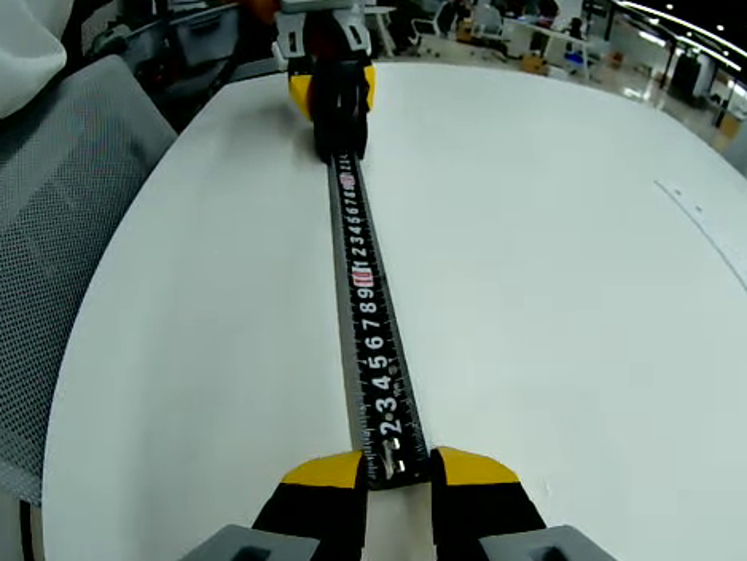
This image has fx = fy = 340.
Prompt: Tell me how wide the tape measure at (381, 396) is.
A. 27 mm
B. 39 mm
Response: A

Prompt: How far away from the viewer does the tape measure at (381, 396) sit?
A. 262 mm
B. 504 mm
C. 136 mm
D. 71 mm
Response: C

